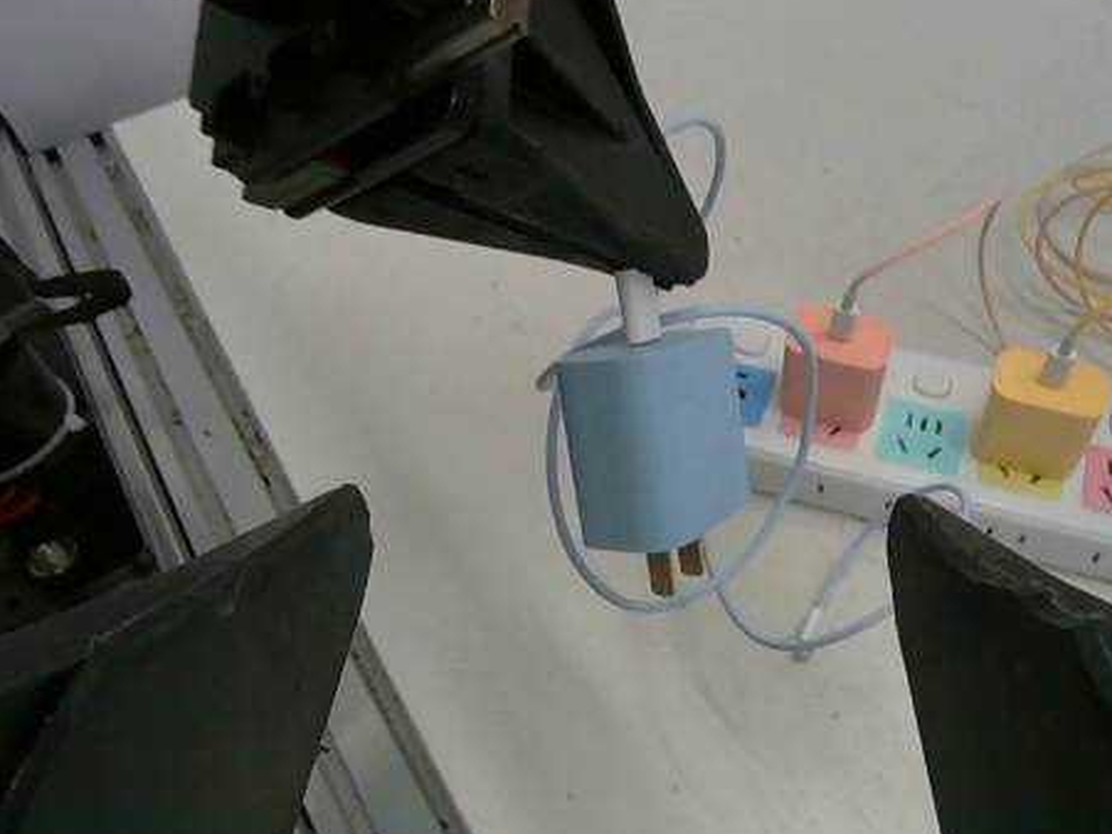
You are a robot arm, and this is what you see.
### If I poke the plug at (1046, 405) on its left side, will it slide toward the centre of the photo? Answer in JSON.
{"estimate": "no"}

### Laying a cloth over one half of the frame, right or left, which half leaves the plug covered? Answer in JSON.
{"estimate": "right"}

